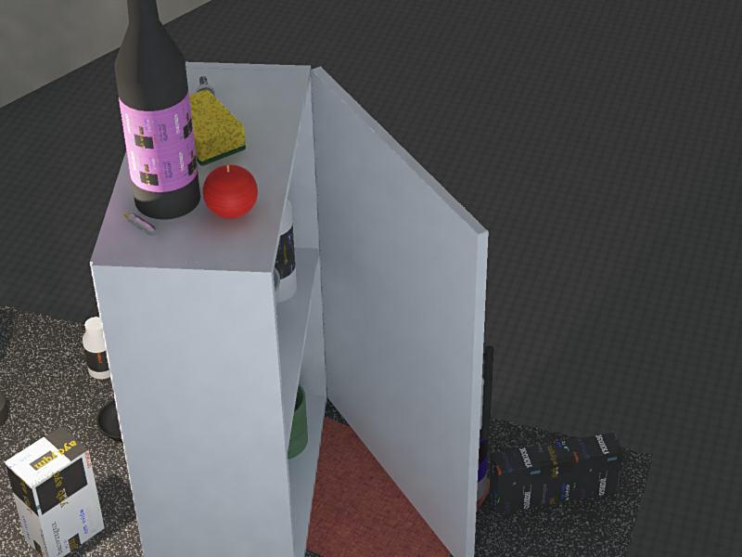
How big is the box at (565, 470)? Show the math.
Real size ≈ 18.8 cm
Opposite edges: (490, 484), (621, 461)
Size in the image = √((621 - 490)² + (484 - 461)²) = 133 px
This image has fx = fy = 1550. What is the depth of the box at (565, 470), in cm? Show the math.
Depth = focal length × real size / size in the image = 1550 × 18.8 / 133 = 219.1 cm
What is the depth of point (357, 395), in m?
2.261
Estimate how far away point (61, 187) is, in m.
4.232
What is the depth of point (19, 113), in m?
4.493
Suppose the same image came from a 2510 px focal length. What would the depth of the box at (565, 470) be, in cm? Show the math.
Depth = focal length × real size / size in the image = 2510 × 18.8 / 133 = 354.8 cm
